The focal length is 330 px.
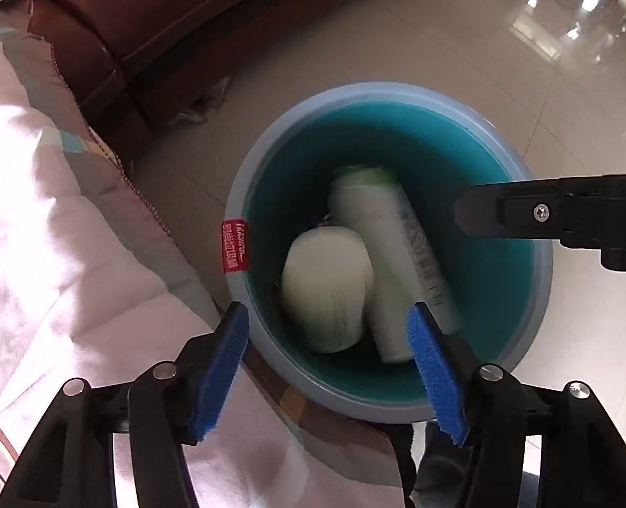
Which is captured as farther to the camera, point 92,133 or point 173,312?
point 92,133

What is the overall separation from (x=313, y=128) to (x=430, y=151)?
11.5 cm

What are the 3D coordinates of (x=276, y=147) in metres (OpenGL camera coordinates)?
(-0.024, 0.069, -0.204)

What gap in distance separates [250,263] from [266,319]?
36 millimetres

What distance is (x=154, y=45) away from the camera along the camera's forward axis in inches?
13.36

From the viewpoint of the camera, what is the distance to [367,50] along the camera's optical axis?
743 mm

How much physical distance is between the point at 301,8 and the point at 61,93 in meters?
0.583

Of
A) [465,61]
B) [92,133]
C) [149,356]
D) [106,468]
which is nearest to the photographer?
[106,468]

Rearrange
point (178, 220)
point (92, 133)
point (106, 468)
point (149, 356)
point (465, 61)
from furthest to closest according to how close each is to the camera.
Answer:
point (465, 61)
point (178, 220)
point (92, 133)
point (149, 356)
point (106, 468)

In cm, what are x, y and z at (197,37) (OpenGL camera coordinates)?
(-19.2, 34.6, -41.7)

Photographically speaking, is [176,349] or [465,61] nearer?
[176,349]

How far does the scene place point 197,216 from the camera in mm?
625

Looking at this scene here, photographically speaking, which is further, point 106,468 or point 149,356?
point 149,356

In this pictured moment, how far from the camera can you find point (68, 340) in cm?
10.1

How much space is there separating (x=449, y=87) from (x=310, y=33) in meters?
0.412

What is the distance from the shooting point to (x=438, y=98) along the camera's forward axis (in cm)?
21.2

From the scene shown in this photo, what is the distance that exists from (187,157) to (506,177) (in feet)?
2.044

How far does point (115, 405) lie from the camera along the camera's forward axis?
6.8 cm

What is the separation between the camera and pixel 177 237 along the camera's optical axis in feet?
2.018

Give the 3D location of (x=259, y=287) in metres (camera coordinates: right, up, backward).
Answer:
(-0.034, -0.022, -0.205)

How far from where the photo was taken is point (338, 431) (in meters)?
0.175

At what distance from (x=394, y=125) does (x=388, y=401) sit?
20.7cm

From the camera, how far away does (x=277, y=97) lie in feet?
2.264
